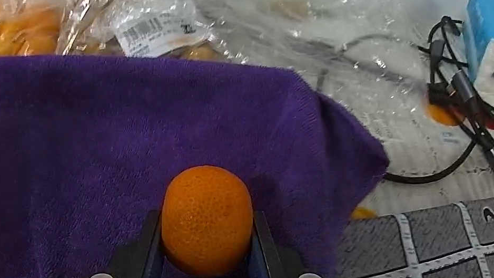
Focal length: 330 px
With the purple towel located at (x=13, y=177) as reference, camera depth of the dimpled orange located at (x=206, y=212): closer.
The side of the image the purple towel located at (x=13, y=177) must move toward to reach the dimpled orange located at (x=206, y=212) is the right.
